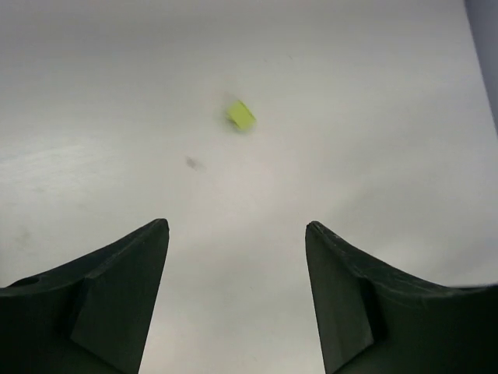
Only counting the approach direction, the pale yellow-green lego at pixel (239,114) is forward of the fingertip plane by 22.5 centimeters.
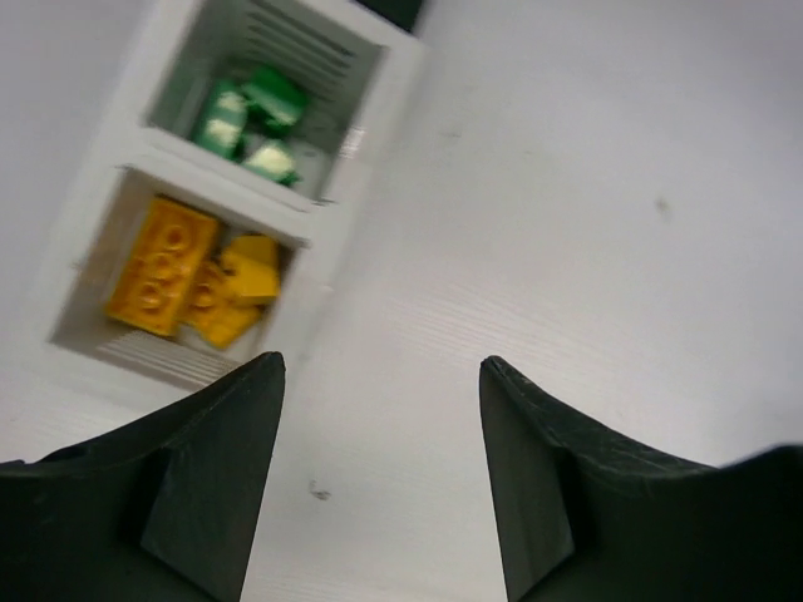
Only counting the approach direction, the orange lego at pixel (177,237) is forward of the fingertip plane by 10.5 centimeters.
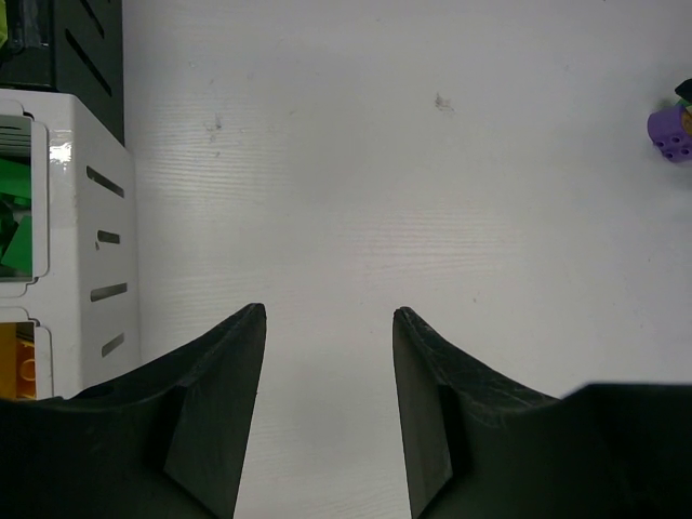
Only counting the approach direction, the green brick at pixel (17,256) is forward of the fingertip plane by 7.4 centimeters.
